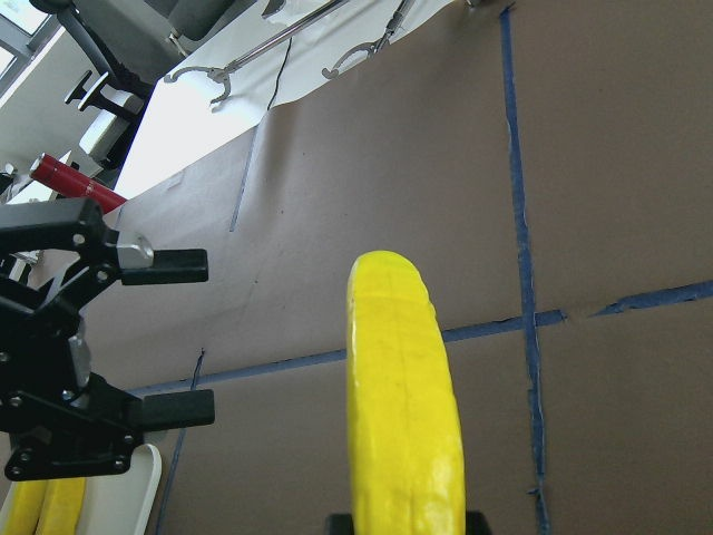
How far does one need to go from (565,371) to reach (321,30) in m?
0.91

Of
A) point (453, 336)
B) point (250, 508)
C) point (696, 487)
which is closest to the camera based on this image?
point (696, 487)

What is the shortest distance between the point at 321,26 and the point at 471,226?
2.548ft

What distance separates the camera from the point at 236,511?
463mm

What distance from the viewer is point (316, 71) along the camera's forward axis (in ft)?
3.16

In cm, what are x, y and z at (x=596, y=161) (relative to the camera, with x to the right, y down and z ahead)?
(17.8, -7.8, 38.4)

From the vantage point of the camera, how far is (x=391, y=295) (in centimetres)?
13.9

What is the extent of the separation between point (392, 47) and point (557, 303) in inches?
16.35

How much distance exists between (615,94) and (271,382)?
0.39m

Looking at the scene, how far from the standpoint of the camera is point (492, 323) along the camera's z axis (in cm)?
38.0

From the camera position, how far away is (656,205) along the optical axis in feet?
1.12

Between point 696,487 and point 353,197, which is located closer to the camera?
point 696,487

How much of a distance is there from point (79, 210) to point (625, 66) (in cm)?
40.1

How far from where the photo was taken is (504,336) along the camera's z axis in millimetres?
370

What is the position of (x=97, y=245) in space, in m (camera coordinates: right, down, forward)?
(-0.133, -0.010, 0.264)

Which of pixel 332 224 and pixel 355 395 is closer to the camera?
pixel 355 395

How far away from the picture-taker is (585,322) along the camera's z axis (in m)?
0.34

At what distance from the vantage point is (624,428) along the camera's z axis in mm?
296

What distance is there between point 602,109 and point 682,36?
0.07m

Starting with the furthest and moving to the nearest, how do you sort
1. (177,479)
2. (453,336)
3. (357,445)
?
(177,479)
(453,336)
(357,445)

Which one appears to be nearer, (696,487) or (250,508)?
(696,487)

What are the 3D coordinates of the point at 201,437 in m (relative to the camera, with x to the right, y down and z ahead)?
(-0.165, 0.181, 0.542)

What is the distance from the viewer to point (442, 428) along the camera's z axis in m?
0.11
